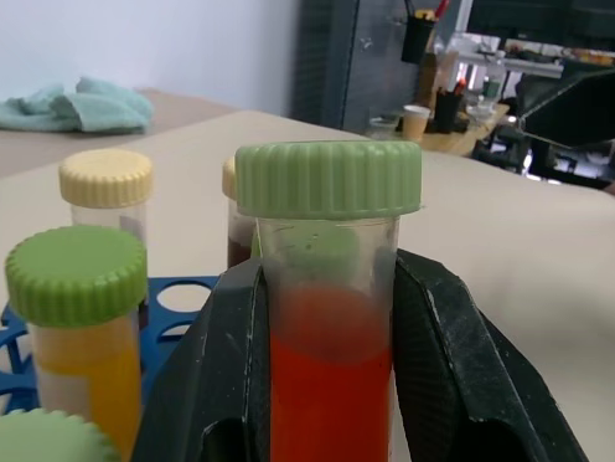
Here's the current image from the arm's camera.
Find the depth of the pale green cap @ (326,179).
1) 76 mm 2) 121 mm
1

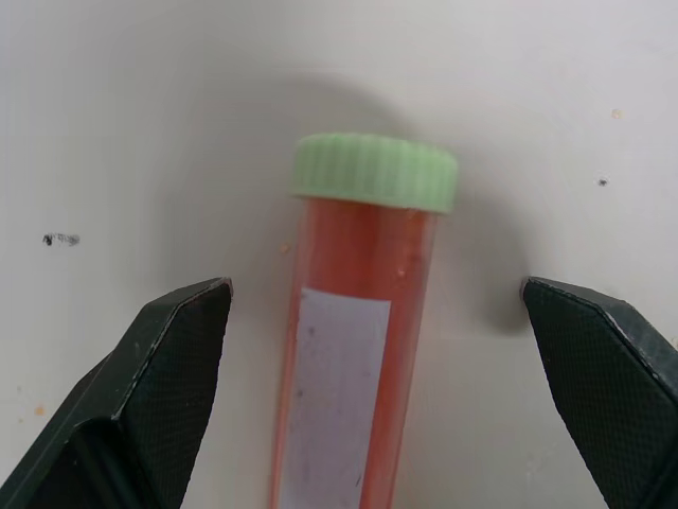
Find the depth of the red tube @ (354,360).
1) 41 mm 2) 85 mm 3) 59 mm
2

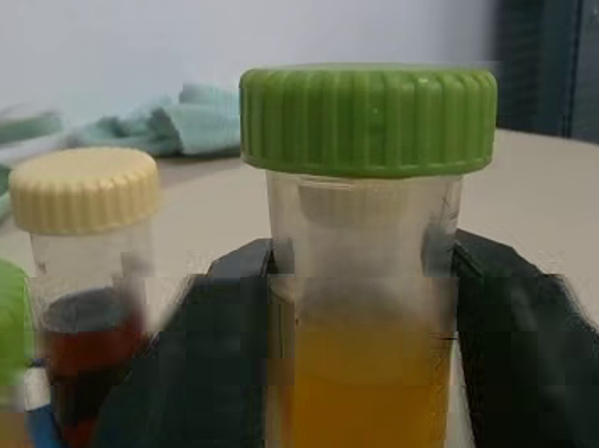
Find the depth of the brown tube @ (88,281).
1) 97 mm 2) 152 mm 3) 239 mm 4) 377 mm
2

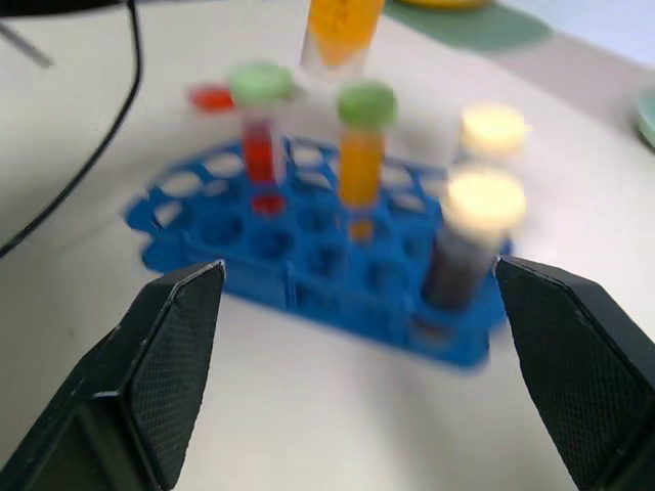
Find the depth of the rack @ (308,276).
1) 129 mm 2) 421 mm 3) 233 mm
3

